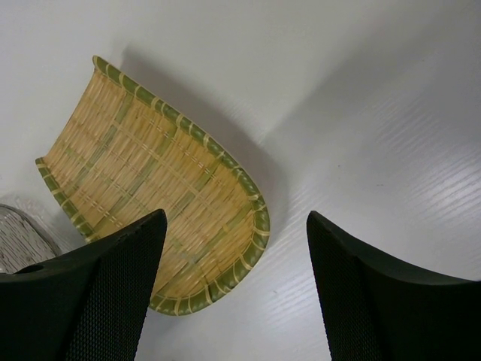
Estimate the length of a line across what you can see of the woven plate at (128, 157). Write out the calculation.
Physical span ~ 20.6 cm
Edge pixels: (73, 113), (240, 280)
Span in the image = sqrt((240 - 73)**2 + (280 - 113)**2) = 236 px
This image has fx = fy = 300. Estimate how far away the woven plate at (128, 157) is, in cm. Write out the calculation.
Depth = focal length * physical span / span in the image = 300 * 20.6 / 236 = 26.2 cm
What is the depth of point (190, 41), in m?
0.240
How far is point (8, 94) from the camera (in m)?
0.304
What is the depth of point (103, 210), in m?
0.277
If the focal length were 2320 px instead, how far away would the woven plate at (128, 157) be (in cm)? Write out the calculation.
Depth = focal length * physical span / span in the image = 2320 * 20.6 / 236 = 202.5 cm
